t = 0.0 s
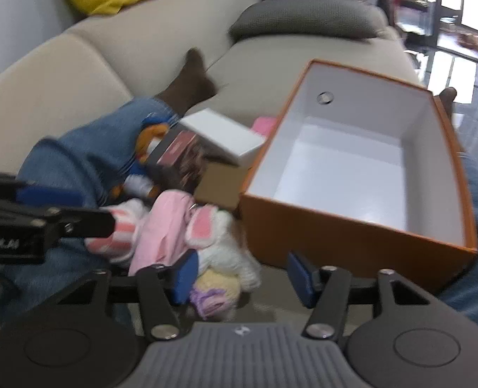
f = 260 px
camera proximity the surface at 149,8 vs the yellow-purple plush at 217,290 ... yellow-purple plush at 217,290
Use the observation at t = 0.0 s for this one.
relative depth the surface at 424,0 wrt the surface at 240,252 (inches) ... 36.9
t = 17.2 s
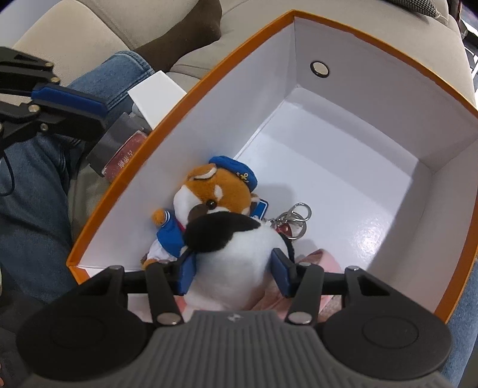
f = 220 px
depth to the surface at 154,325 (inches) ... 2.0
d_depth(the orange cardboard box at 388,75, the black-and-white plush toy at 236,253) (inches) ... 0.9
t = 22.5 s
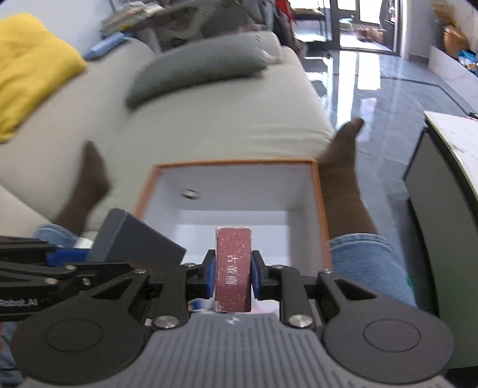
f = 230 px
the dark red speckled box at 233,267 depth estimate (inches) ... 4.6
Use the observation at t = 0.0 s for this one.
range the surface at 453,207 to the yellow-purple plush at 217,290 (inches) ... 9.5
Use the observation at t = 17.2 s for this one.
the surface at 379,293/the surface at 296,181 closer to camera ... surface at 379,293
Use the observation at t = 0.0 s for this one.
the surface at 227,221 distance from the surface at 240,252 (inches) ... 1.4
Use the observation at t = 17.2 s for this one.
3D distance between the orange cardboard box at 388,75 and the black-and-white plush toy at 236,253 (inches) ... 7.4
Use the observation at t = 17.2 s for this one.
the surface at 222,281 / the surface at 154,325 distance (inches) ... 2.5
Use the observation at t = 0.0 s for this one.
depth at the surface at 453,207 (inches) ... 7.5
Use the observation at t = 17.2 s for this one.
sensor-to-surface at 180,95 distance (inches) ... 8.5
